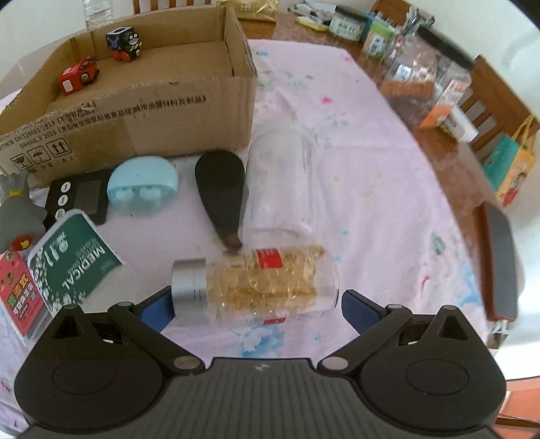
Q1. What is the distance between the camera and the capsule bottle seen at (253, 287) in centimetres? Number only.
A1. 13.0

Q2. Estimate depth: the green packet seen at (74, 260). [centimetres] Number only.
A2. 11.8

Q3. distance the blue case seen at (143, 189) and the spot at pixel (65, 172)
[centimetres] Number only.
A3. 9.3

